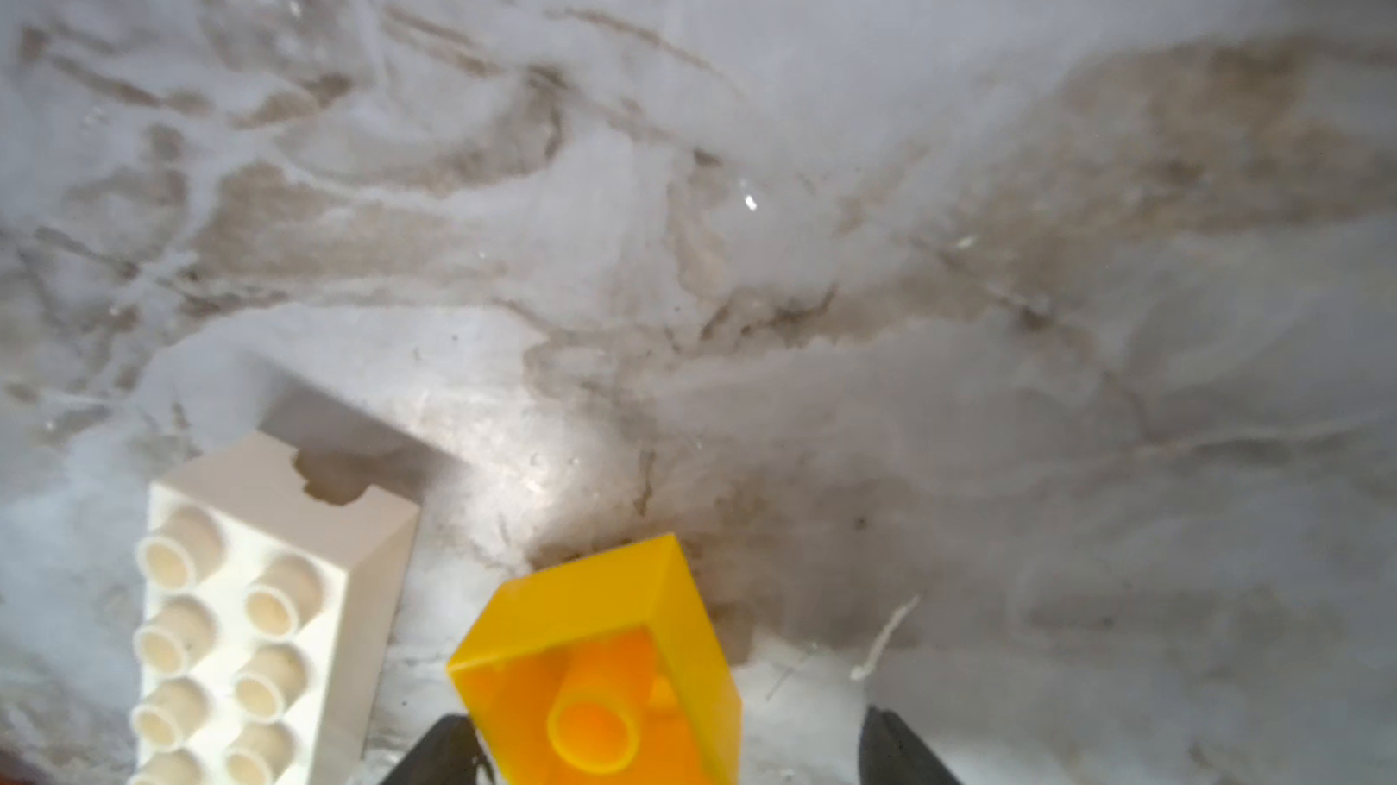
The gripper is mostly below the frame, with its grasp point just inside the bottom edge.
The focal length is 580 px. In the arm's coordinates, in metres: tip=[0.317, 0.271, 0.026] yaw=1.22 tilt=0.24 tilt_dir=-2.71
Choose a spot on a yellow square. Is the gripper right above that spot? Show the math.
Yellow square: pixel (589, 673)
Going straight down, the gripper lands at: (676, 744)
Error right in the image ~ -0.010 m
Error up in the image ~ 0.020 m
Image right, in the arm's axes = (cos(yaw), sin(yaw)) = (cos(1.22), sin(1.22)) = (0.344, 0.939)
Image up, in the arm's axes = (-sin(yaw), cos(yaw)) = (-0.939, 0.344)
Move = error right * image right + error up * image up = -0.010 * (0.344, 0.939) + 0.020 * (-0.939, 0.344) = (-0.022, -0.003) m
Goal = tip + move = (0.317, 0.271) + (-0.022, -0.003) = (0.295, 0.268) m
Distance to move = sqrt((-0.022)**2 + (-0.003)**2) = 0.022 m
Lined up (within 0.02 m)? 0.022 >= 0.02, so no
